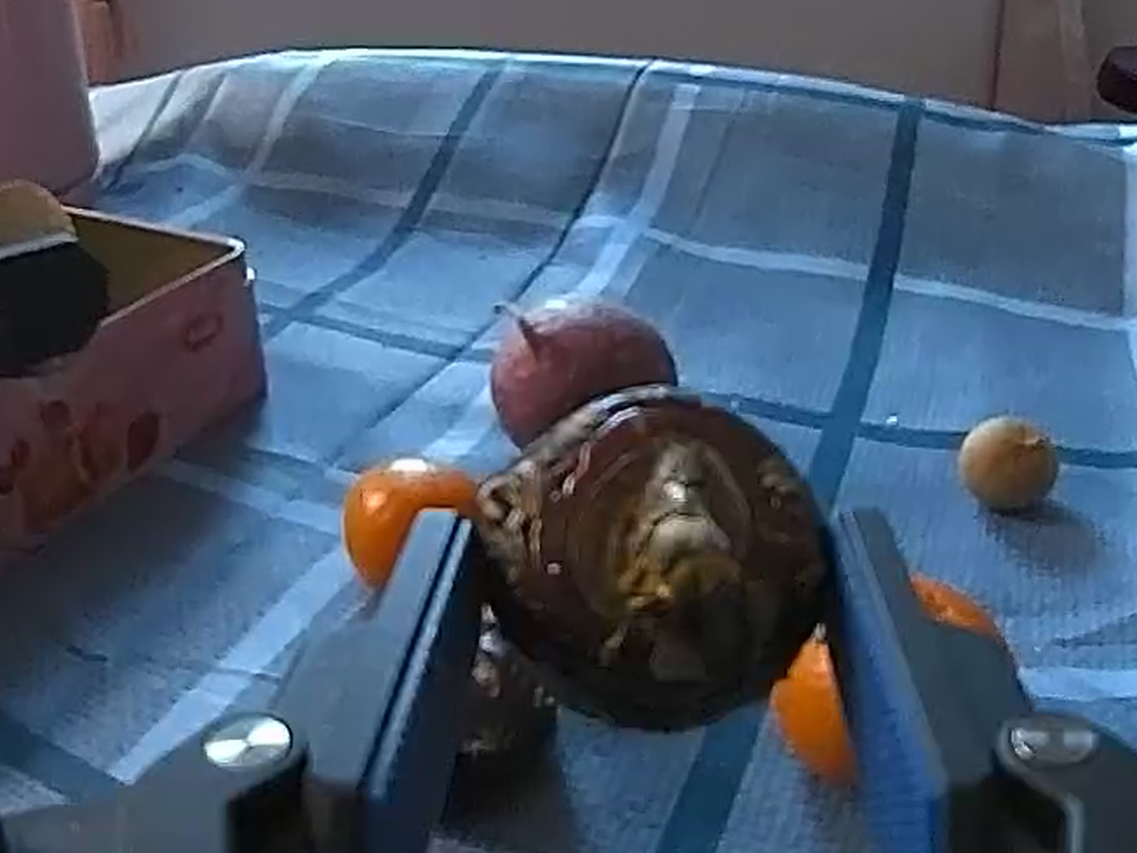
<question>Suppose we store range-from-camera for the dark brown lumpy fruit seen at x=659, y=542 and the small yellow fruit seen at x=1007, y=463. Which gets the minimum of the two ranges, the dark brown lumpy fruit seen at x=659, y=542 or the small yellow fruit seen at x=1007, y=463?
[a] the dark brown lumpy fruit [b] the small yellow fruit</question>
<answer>[a] the dark brown lumpy fruit</answer>
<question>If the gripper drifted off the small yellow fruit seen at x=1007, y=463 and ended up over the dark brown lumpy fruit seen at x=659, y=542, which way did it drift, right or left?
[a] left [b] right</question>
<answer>[a] left</answer>
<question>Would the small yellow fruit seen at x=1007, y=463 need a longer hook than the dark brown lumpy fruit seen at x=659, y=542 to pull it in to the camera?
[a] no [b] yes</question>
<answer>[b] yes</answer>
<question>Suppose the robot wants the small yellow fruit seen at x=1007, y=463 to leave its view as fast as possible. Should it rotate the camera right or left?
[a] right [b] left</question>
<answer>[b] left</answer>
